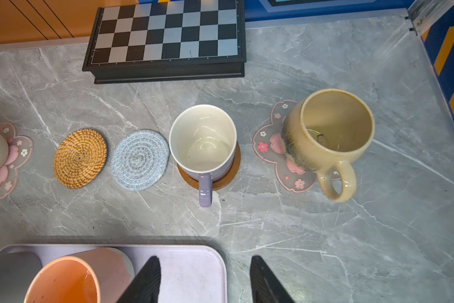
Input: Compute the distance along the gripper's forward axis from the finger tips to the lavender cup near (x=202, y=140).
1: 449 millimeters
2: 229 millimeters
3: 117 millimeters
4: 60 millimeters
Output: 2
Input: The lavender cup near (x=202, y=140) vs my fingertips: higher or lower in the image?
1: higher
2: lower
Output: 1
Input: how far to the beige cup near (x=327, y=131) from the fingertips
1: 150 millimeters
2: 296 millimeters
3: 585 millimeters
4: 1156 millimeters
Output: 2
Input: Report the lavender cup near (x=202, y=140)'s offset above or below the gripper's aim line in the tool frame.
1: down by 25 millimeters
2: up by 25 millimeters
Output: 1
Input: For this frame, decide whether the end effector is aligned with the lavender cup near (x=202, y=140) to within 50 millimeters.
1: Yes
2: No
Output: 1
